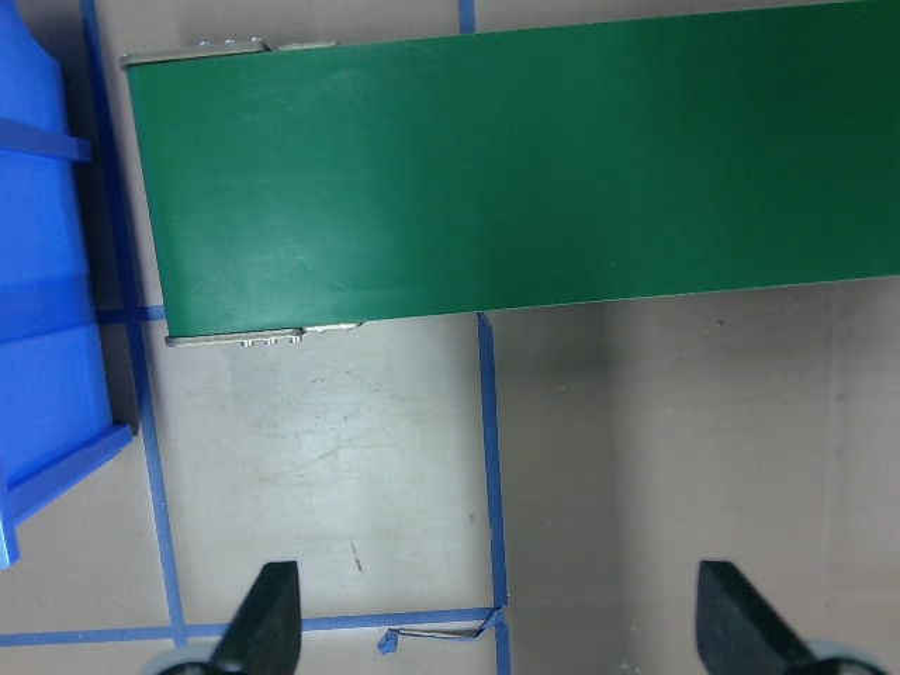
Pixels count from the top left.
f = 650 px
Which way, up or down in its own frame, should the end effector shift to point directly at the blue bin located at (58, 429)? down
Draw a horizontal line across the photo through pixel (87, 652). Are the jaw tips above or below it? above
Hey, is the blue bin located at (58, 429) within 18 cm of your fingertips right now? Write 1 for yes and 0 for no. 0
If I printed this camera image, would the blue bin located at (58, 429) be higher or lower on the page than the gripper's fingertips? higher
